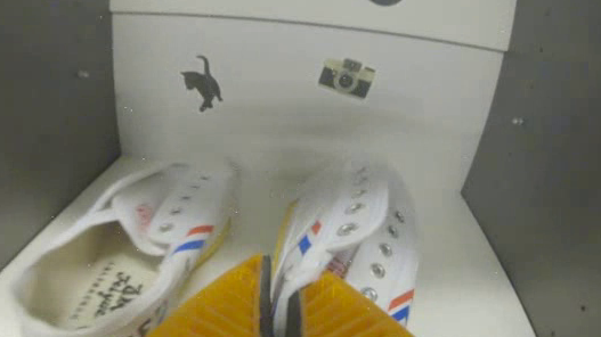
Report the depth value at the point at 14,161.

7.5 in

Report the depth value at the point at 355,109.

12.9 in

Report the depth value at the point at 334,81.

12.3 in

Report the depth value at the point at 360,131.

13.3 in

